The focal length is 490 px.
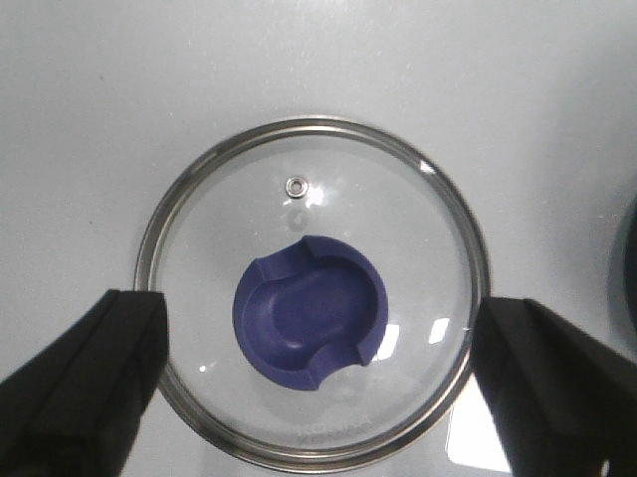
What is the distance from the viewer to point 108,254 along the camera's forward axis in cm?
24.8

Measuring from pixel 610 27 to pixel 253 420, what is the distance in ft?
0.877

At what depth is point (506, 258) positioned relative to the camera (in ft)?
0.816

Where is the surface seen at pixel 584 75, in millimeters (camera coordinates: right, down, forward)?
(133, -71, 248)

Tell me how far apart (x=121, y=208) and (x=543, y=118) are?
0.218m

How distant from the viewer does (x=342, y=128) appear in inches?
9.69

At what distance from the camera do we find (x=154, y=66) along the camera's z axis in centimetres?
24.7

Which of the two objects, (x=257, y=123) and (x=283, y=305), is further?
(x=257, y=123)

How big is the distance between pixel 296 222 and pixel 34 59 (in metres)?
0.155

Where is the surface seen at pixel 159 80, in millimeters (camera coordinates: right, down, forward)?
(-80, -68, 247)

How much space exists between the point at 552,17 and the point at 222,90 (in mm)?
170

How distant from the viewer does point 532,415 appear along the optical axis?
0.078 meters

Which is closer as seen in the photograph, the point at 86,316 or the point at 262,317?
the point at 86,316

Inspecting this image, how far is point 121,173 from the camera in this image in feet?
0.813

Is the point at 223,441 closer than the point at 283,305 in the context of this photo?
No

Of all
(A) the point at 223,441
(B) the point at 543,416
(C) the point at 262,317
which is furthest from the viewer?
(A) the point at 223,441

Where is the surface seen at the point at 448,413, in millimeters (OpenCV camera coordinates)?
(65, 100, 248)

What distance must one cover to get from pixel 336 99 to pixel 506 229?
108 mm

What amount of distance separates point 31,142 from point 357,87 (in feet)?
0.547

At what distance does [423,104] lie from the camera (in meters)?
0.248

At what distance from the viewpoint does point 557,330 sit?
8.8cm

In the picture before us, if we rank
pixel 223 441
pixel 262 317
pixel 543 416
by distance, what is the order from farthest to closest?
pixel 223 441 > pixel 262 317 > pixel 543 416

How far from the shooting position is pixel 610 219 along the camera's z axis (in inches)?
9.77
